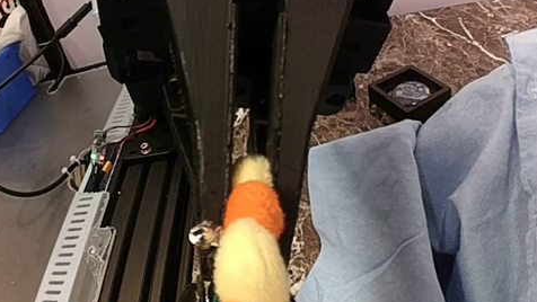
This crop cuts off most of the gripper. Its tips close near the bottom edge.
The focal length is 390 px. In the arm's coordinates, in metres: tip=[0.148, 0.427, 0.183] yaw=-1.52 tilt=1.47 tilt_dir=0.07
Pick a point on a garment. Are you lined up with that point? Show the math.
Garment: at (496, 185)
Spot straight below the gripper: (238, 298)
Error right in the image ≈ 0.136 m
Error up in the image ≈ 0.080 m
Image right, in the arm's axes = (cos(yaw), sin(yaw)) = (cos(-1.52), sin(-1.52)) = (0.051, -0.999)
Image up, in the arm's axes = (-sin(yaw), cos(yaw)) = (0.999, 0.051)
Move = error right × image right + error up × image up = 0.136 × (0.051, -0.999) + 0.080 × (0.999, 0.051) = (0.087, -0.132) m
Goal = tip + move = (0.148, 0.427) + (0.087, -0.132) = (0.235, 0.295) m
Length of the move = √(0.087² + (-0.132)²) = 0.158 m
Lined up (within 0.02 m)? 0.158 ≥ 0.02, so no
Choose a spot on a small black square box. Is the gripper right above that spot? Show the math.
Small black square box: at (380, 90)
Spot straight below the gripper: (238, 298)
Error right in the image ≈ 0.133 m
Error up in the image ≈ 0.304 m
Image right, in the arm's axes = (cos(yaw), sin(yaw)) = (cos(-1.52), sin(-1.52)) = (0.051, -0.999)
Image up, in the arm's axes = (-sin(yaw), cos(yaw)) = (0.999, 0.051)
Move = error right × image right + error up × image up = 0.133 × (0.051, -0.999) + 0.304 × (0.999, 0.051) = (0.310, -0.117) m
Goal = tip + move = (0.148, 0.427) + (0.310, -0.117) = (0.458, 0.310) m
Length of the move = √(0.310² + (-0.117)²) = 0.331 m
Lined up (within 0.02 m)? 0.331 ≥ 0.02, so no
